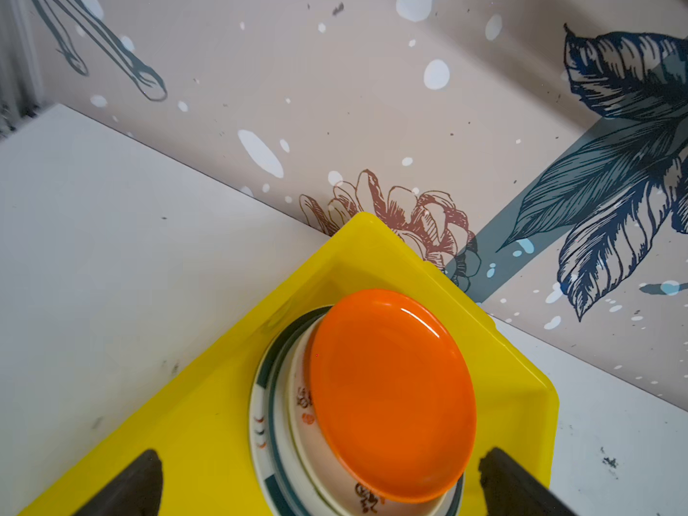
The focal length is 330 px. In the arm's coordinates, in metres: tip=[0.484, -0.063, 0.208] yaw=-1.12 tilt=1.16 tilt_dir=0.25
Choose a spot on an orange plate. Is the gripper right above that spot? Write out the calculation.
Orange plate: pixel (391, 392)
Going straight down, the gripper lands at: (211, 510)
Gap right in the image: about 0.113 m
Gap up in the image: about 0.071 m
Image right, in the arm's axes = (cos(yaw), sin(yaw)) = (cos(-1.12), sin(-1.12)) = (0.436, -0.900)
Image up, in the arm's axes = (-sin(yaw), cos(yaw)) = (0.900, 0.436)
Move = gap right * image right + gap up * image up = 0.113 * (0.436, -0.900) + 0.071 * (0.900, 0.436) = (0.113, -0.071) m
New position = tip + move = (0.484, -0.063) + (0.113, -0.071) = (0.597, -0.134) m
Distance to move = sqrt(0.113^2 + (-0.071)^2) = 0.133 m
Lined up (within 0.02 m)? 0.133 >= 0.02, so no
